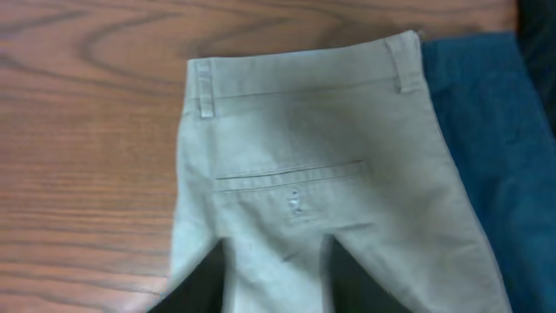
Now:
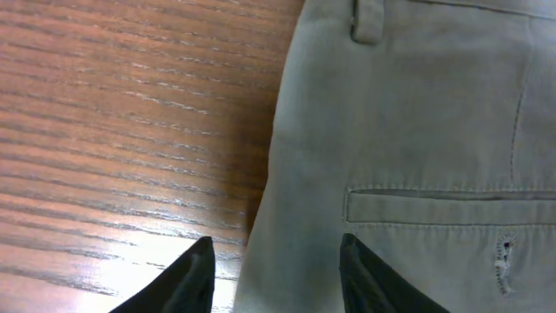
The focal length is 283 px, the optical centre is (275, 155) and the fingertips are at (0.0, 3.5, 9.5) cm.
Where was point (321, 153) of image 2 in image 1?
[196, 169]
